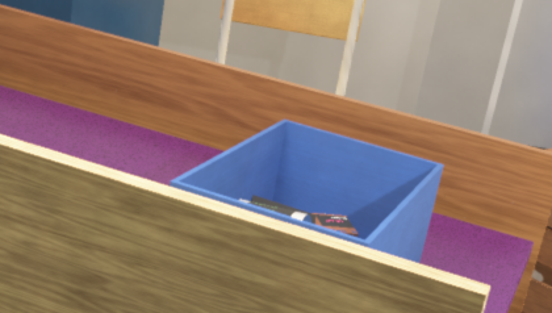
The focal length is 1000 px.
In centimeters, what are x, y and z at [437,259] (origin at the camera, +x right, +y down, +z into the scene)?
(25.6, 16.4, 158.2)

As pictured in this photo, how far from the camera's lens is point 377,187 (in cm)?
152.9

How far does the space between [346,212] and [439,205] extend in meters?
0.356

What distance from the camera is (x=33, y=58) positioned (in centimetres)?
210.0

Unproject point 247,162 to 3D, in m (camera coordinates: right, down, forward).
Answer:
(-0.041, 0.009, 1.446)

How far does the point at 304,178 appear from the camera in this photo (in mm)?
1572

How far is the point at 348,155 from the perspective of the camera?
1.535 meters

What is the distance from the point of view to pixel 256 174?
4.915 feet

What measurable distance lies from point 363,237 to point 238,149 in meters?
0.283

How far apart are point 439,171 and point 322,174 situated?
0.623 feet

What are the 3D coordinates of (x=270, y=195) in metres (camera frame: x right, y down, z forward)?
(-0.009, 0.061, 1.584)

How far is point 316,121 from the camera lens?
190.6 cm

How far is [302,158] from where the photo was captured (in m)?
1.565

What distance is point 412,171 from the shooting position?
150.2 cm

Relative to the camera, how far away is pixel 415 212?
4.529 ft
